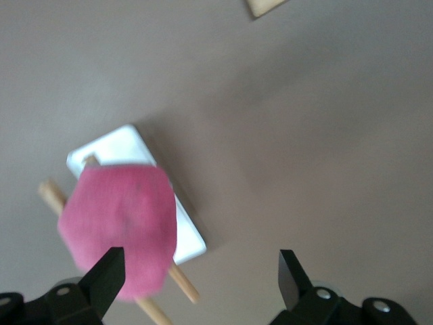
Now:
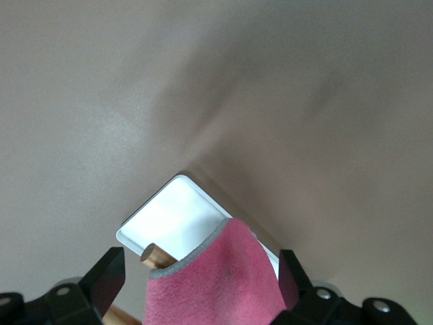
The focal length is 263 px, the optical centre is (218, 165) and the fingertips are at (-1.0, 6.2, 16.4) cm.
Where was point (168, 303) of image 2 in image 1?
[90, 187]
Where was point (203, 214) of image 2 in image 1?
[138, 160]
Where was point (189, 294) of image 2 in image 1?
[107, 184]
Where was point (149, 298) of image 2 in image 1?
[80, 181]
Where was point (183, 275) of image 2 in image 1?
[106, 171]
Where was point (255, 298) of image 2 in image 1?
[153, 212]
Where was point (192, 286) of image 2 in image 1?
[109, 182]
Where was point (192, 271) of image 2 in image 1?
[111, 173]
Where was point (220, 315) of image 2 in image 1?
[124, 209]
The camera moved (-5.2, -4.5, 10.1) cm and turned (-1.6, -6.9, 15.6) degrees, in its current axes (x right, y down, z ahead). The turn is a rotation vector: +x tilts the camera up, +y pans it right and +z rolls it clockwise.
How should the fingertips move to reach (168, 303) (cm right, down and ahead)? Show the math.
Same point in image 1: (90, 187)
Lens distortion: small
With the camera's turn undone = (90, 187) rotated by (1.6, 6.9, -15.6) degrees = (136, 207)
Shift in y = 207 - 303 = -96 px
Pixels from centre = 207 - 165 = 42 px
Depth = (focal length * move down - pixels from centre * move ahead) / shift = (263 * (-4.5) - 42 * 10.1) / (-96) = (-1183.5 - 424.2) / (-96) = -1607.7 / (-96) = 16.7 cm
Right of the camera = (x - centre x) * depth / focal length = (168 - 218) * 16.7 / 263 = -3.2 cm
Down from the camera = (y - centre y) * depth / focal length = (303 - 165) * 16.7 / 263 = 8.8 cm
From the fingertips = (right, down, depth) - fingertips = (-3.2, 8.8, 16.7) - (-1.0, 6.2, 16.4) = (-2.2, 2.6, 0.3) cm
Would closing now pinch that exact spot? no
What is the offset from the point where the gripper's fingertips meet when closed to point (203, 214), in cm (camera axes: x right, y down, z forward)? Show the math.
Same point in image 1: (138, 160)
Lens distortion: small
With the camera's turn undone = (138, 160) rotated by (1.6, 6.9, -15.6) degrees = (172, 170)
Shift in y = 170 - 214 = -44 px
Pixels from centre = 170 - 165 = 5 px
Depth = (focal length * move down - pixels from centre * move ahead) / shift = (263 * (-4.5) - 5 * 10.1) / (-44) = (-1183.5 - 50.5) / (-44) = -1234 / (-44) = 28.0 cm
Right of the camera = (x - centre x) * depth / focal length = (203 - 218) * 28.0 / 263 = -1.6 cm
Down from the camera = (y - centre y) * depth / focal length = (214 - 165) * 28.0 / 263 = 5.2 cm
From the fingertips = (right, down, depth) - fingertips = (-1.6, 5.2, 28.0) - (-1.0, 6.2, 16.4) = (-0.6, -1.0, 11.6) cm
Would closing now pinch that exact spot? no
